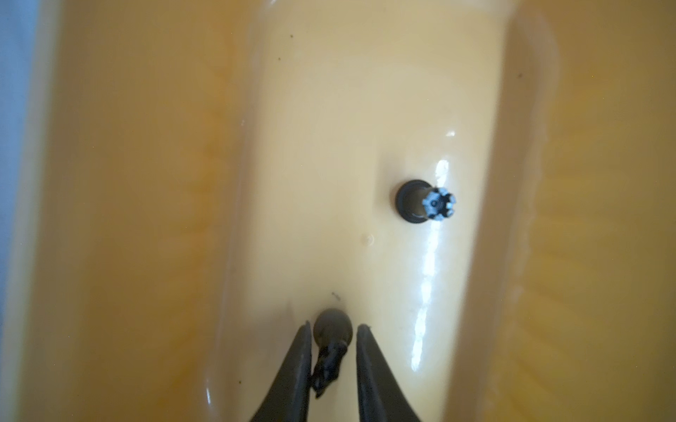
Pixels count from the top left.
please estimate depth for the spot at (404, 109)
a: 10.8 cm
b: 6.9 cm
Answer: a
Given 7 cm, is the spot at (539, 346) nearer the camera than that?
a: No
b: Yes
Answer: a
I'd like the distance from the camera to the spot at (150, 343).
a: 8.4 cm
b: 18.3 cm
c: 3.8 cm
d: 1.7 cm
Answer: a
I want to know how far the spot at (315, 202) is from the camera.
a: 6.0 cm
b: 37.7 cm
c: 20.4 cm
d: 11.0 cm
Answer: d
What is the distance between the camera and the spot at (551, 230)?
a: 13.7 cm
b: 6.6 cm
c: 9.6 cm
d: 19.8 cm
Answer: c
